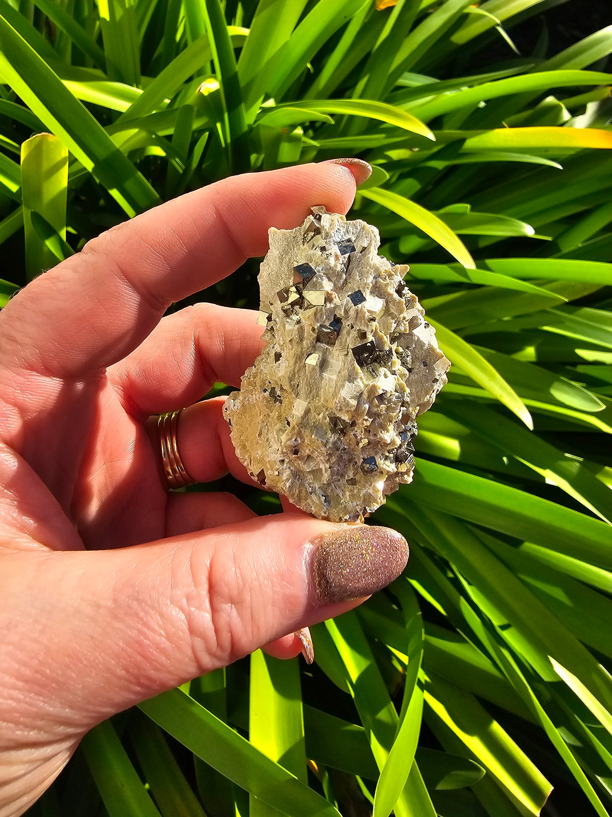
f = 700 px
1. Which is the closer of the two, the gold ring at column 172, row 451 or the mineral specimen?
The mineral specimen, by the look of it.
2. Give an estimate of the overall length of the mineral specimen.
It comes to about 5.4 cm.
